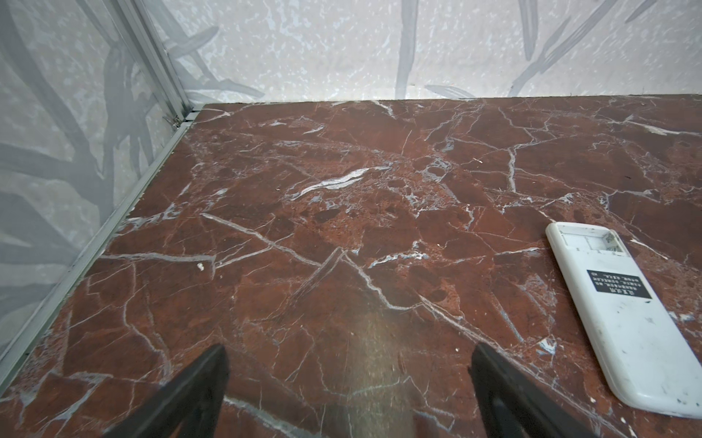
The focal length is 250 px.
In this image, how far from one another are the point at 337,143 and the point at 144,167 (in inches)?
11.95

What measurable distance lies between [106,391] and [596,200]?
45.6 cm

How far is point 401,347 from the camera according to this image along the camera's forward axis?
177 mm

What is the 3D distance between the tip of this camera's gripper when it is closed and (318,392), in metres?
0.089

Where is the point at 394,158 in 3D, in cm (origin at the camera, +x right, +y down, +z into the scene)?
(5.6, -7.0, 31.2)

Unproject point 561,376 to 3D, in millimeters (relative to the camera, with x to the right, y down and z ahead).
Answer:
(142, 99, 165)

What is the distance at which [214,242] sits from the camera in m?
0.235

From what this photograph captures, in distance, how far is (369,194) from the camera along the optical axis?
0.899 ft

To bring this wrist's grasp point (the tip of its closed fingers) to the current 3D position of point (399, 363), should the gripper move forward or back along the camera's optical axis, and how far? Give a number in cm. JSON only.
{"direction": "forward", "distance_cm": 7.6}

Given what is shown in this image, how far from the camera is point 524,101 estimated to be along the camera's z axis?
1.324 ft

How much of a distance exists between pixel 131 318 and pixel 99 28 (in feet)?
1.171

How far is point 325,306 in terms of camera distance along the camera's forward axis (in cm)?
19.5

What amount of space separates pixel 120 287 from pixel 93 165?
0.636 ft

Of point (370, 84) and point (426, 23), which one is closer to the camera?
point (426, 23)

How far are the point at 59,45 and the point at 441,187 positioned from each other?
44.6 centimetres

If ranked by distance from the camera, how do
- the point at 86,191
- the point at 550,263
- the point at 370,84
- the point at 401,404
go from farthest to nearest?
the point at 370,84, the point at 86,191, the point at 550,263, the point at 401,404

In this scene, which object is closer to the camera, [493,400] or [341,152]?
[493,400]

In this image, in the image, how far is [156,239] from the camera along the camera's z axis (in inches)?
9.33

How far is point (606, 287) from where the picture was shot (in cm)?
18.5

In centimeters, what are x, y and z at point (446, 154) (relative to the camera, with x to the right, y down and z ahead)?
(12.5, -7.8, 31.9)

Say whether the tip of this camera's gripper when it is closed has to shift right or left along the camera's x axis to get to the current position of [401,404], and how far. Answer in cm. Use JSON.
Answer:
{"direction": "right", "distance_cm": 3.3}

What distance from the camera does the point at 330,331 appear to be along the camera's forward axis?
18.4cm

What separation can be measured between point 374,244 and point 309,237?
0.205 feet

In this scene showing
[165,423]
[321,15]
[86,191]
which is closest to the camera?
[165,423]

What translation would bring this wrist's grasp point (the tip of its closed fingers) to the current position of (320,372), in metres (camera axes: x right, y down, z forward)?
(-0.019, 0.047, 0.074)

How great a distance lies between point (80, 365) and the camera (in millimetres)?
171

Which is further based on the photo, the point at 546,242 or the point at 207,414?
the point at 546,242
